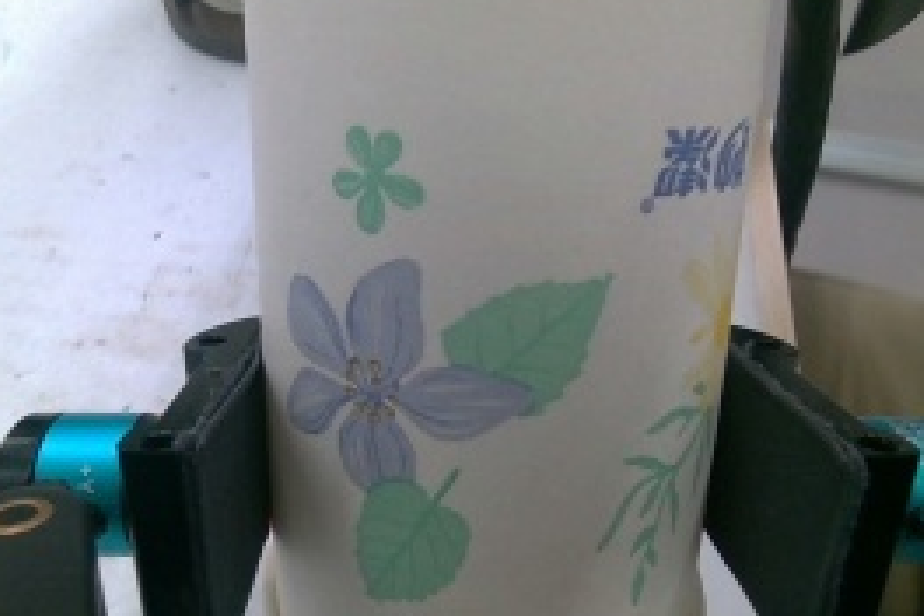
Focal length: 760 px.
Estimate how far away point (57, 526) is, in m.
0.067
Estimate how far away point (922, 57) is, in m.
1.071
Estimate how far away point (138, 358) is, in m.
0.233
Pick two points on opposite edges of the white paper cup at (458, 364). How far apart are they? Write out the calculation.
Actual size ≈ 5.0 cm
Endpoints: (267, 364), (722, 364)
Apparent size = 722 - 267 = 455 px
